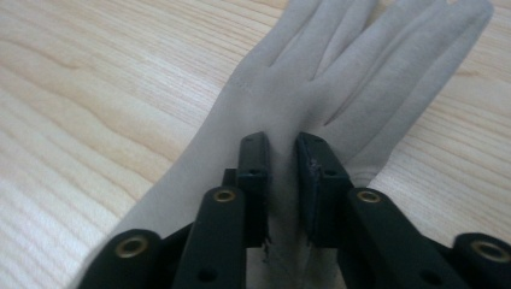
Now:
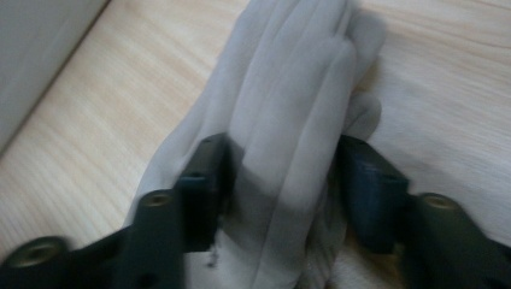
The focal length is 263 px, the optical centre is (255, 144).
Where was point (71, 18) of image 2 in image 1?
out of view
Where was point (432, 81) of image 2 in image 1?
out of view
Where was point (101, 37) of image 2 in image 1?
out of view
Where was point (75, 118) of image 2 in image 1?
out of view
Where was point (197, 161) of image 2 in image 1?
on the gripper
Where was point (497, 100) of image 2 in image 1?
out of view
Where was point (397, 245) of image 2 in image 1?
on the gripper
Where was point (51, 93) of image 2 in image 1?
out of view
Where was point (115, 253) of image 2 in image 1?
on the gripper
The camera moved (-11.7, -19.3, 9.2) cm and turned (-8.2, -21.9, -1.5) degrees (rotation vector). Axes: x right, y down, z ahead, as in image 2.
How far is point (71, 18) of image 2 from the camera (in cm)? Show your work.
In image 1: out of view, so can't triangulate
Estimated depth ≈ 18.2 cm
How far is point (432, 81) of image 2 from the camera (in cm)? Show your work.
In image 1: out of view, so can't triangulate
Estimated depth ≈ 10.6 cm
